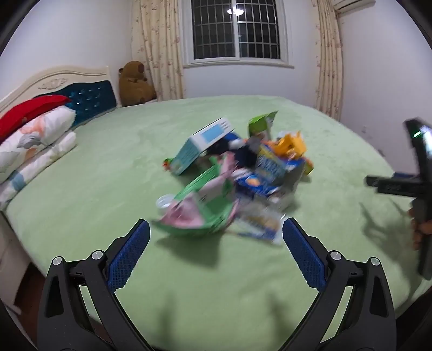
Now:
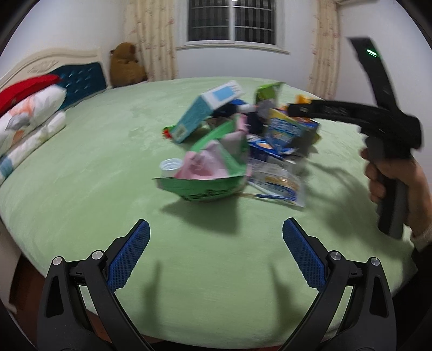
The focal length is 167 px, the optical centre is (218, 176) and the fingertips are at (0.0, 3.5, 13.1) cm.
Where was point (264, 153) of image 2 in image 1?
[250, 191]
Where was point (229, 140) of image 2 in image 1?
[209, 187]
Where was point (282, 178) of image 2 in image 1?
[263, 218]
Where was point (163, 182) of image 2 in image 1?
[153, 223]
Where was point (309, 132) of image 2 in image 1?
[291, 172]
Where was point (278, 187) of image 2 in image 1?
[259, 226]
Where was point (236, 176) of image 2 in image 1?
[210, 225]
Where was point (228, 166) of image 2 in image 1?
[203, 216]
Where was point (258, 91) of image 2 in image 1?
[249, 125]
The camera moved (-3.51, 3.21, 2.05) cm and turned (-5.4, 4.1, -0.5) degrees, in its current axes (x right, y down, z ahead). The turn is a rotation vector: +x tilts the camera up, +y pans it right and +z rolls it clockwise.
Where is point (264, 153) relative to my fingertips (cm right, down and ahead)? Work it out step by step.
Same point in image 1: (250, 191)
Lens distortion: small
Corrected for the turn = (250, 191) rotated by (5.4, -4.1, 0.5) degrees = (238, 175)
Disparity in x = 238 - 264 = -26 px
Pixels from centre = 238 - 218 = 20 px
Depth = (focal length * move right - pixels from centre * move ahead) / disparity = (167 * (-3.51) - 20 * 2.05) / (-26) = (-586.17 - 41) / (-26) = -627.17 / (-26) = 24.1 cm
Right of the camera ~ 6.8 cm
Down from the camera ~ -3.4 cm
Offset = (right, down, depth) - fingertips = (6.8, -3.4, 24.1) - (0.0, 3.5, 13.1) = (6.8, -6.9, 11.0) cm
Between the fingers? no
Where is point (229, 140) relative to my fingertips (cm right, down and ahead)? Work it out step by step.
Same point in image 1: (209, 187)
Lens distortion: small
Corrected for the turn = (209, 187) rotated by (5.4, -4.1, 0.5) degrees = (197, 171)
Disparity in x = 197 - 229 = -32 px
Pixels from centre = 197 - 218 = -21 px
Depth = (focal length * move right - pixels from centre * move ahead) / disparity = (167 * (-3.51) - (-21) * 2.05) / (-32) = (-586.17 - (-43.05)) / (-32) = -543.12 / (-32) = 17.0 cm
Right of the camera = (x - centre x) * depth / focal length = (229 - 218) * 17.0 / 167 = 1.1 cm
Down from the camera = (y - centre y) * depth / focal length = (140 - 176) * 17.0 / 167 = -3.7 cm
Offset = (right, down, depth) - fingertips = (1.1, -3.7, 17.0) - (0.0, 3.5, 13.1) = (1.1, -7.2, 3.9) cm
Between the fingers? no
